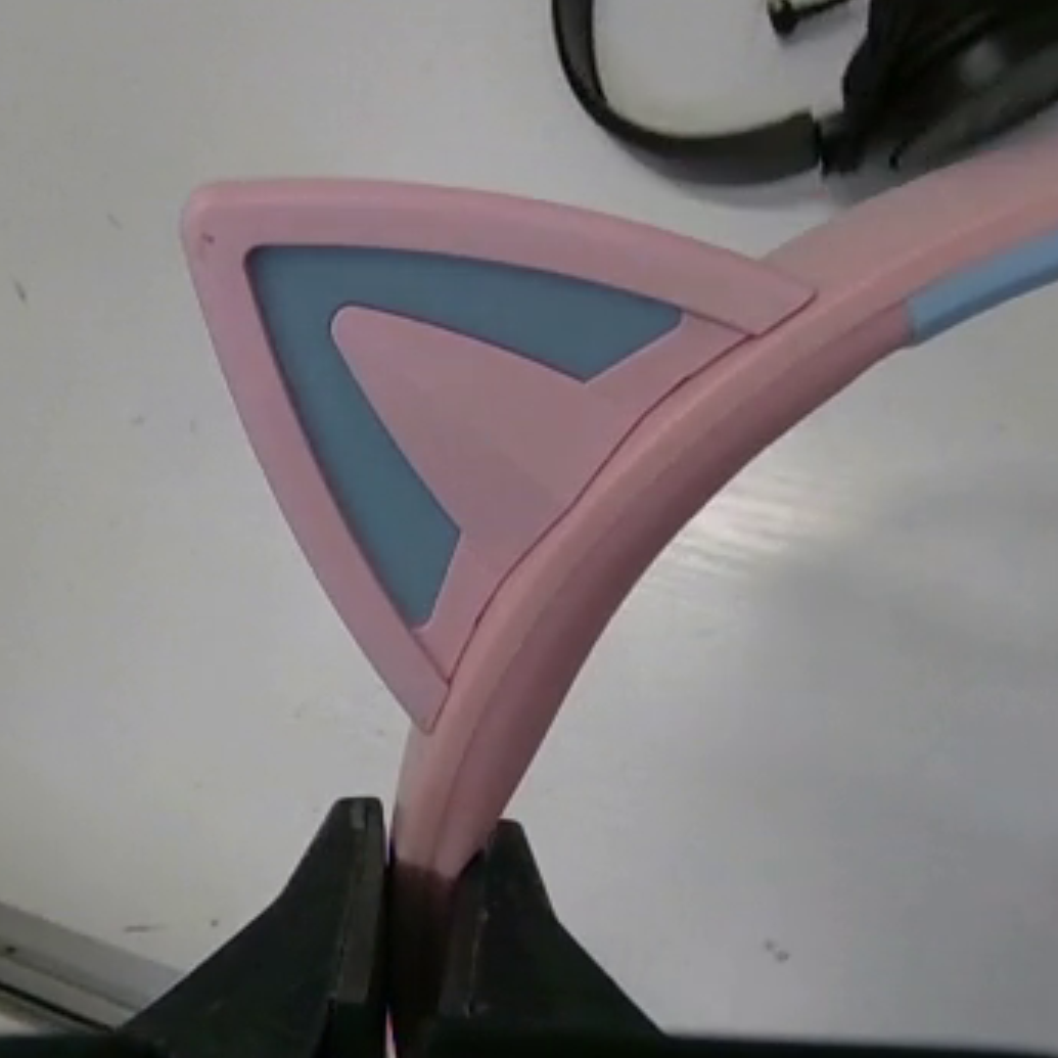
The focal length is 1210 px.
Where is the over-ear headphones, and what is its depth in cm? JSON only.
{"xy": [495, 391], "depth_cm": 11.0}
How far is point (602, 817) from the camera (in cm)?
41.1
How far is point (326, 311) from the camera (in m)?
0.11
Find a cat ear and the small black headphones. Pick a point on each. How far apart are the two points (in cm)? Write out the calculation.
Cat ear: pixel (440, 354), depth: about 10.8 cm
Small black headphones: pixel (970, 47), depth: about 30.4 cm
Gap across the image: about 18.6 cm
Depth gap = 30.4 - 10.8 = 19.6 cm
Straight-line distance = sqrt(gap across the image^2 + depth gap^2) = sqrt(18.6^2 + 19.6^2) = 27.0 cm
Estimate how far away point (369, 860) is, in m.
0.12
